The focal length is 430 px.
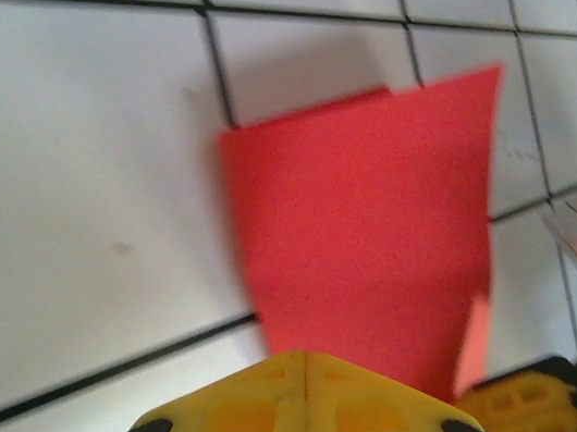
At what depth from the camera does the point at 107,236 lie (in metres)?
0.116

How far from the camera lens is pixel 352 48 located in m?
0.173

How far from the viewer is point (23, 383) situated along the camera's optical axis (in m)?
0.103

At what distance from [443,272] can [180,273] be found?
4.21 inches

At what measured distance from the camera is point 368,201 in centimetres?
16.0

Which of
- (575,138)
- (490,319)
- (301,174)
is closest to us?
(301,174)

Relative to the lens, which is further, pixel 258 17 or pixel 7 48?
pixel 258 17

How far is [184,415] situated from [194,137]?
0.087 meters

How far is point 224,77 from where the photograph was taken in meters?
0.140

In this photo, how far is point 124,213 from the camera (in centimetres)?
11.9

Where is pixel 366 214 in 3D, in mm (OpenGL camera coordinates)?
(29, 0, -160)

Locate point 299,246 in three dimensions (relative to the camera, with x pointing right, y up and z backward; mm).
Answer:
(4, -10, -148)

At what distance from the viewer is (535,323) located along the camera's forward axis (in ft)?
0.761

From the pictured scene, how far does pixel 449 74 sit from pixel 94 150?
168mm

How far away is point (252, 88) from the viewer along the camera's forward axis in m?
0.145

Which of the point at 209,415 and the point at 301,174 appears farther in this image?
the point at 301,174

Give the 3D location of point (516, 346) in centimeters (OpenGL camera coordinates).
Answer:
(11.8, -6.8, -22.0)

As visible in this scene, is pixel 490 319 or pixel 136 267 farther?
pixel 490 319

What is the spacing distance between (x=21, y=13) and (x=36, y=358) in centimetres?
8.6

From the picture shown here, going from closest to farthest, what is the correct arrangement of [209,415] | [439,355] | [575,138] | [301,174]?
[209,415], [301,174], [439,355], [575,138]

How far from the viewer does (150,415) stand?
6.6cm

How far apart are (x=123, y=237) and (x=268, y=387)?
6.5 centimetres
